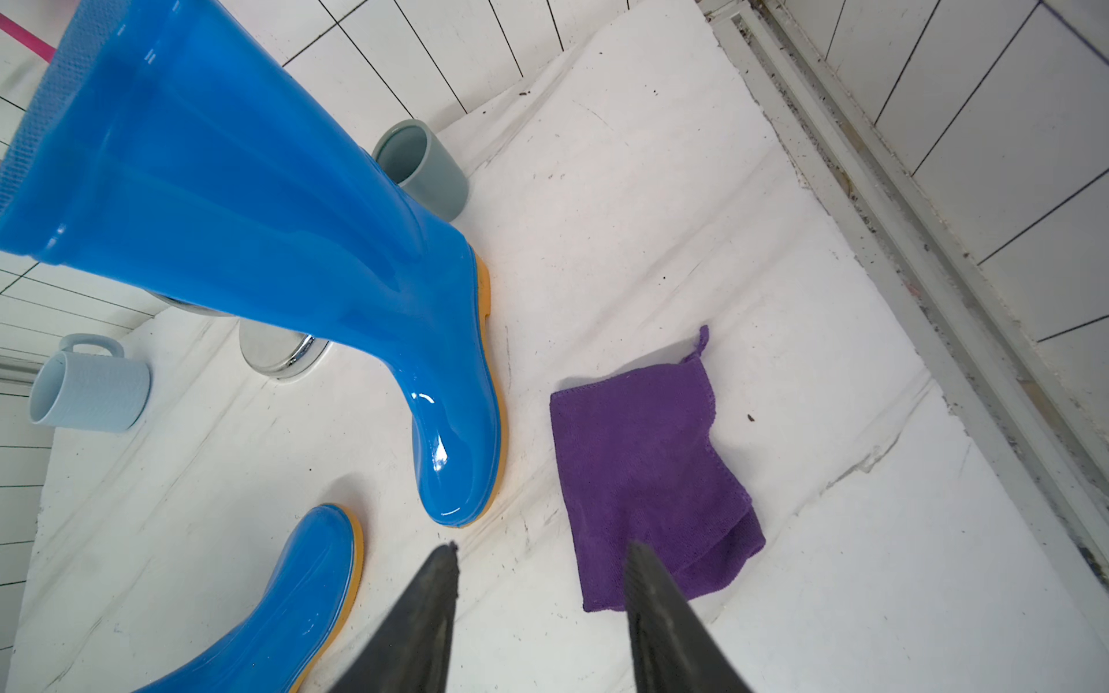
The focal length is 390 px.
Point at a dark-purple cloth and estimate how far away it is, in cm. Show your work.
Location: (648, 482)
Endpoints: (563, 498), (718, 456)
Apparent span = sqrt((718 - 563)^2 + (498 - 456)^2) = 161 px
True span ≈ 11.5 cm
Distance = focal length * true span / apparent span = 390 * 11.5 / 161 = 27.9 cm
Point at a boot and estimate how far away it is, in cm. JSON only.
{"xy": [186, 181], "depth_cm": 17.5}
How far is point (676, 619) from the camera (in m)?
0.063
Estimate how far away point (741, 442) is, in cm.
27.5
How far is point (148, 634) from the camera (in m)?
0.444
